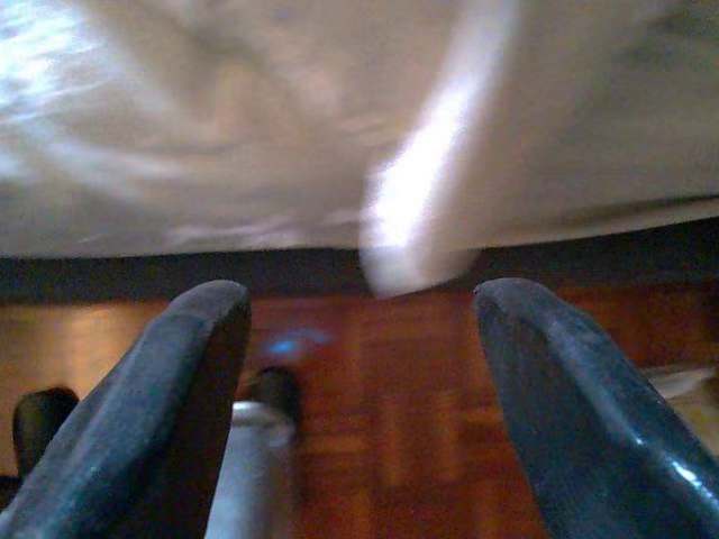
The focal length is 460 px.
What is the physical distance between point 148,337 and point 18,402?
0.730 m

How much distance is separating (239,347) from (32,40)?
8.76 inches

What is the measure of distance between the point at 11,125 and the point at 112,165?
0.048 meters

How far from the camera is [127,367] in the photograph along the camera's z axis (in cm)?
6.2

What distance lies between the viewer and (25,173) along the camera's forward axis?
0.814ft

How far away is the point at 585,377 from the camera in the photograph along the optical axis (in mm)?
62

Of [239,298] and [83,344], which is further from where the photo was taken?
[83,344]

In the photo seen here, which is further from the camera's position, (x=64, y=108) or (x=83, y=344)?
(x=83, y=344)

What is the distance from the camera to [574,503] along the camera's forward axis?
0.066 meters

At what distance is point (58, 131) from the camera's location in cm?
23.5

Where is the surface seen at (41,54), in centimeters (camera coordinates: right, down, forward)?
(-15.6, -10.2, 21.7)

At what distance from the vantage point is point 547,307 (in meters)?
0.074

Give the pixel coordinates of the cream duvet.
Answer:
[428, 215]

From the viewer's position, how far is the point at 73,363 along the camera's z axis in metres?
0.643

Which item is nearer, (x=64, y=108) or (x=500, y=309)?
(x=500, y=309)

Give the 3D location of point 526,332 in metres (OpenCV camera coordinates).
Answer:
(0.029, 0.012, 0.079)

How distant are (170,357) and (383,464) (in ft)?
2.275

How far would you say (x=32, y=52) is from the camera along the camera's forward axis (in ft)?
0.708
